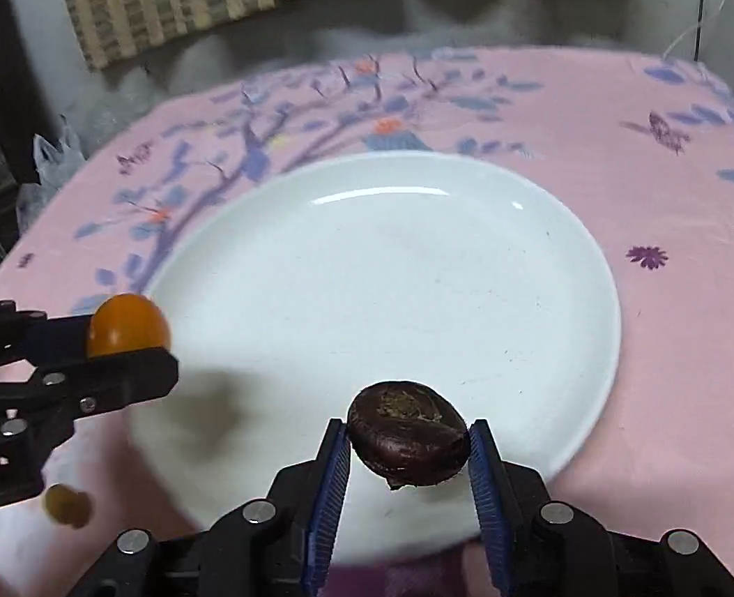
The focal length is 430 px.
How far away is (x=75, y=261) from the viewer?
35.9 cm

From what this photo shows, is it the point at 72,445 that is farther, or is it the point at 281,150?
the point at 281,150

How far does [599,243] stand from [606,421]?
0.395 feet

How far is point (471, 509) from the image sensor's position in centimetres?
13.1

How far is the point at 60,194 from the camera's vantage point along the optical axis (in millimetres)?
491

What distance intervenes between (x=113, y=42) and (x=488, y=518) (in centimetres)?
137.1

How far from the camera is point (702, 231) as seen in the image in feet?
0.720

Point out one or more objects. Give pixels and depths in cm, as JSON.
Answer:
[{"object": "dark brown wrinkled fruit", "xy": [408, 433], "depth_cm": 10.8}, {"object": "plate", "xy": [380, 282], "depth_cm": 24.6}]

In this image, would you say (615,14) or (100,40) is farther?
(100,40)

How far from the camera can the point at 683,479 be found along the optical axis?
13.3 centimetres

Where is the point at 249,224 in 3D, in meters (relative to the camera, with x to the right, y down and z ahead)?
(-0.082, -0.051, 0.287)

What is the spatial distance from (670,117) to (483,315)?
1.107 feet

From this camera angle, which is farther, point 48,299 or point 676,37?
point 676,37

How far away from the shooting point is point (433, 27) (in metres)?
0.866

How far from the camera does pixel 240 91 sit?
0.563 m

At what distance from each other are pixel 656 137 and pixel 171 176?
1.592ft

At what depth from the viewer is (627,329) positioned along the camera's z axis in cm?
18.9

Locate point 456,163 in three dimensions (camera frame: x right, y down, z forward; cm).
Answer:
(5.8, -9.0, 27.1)
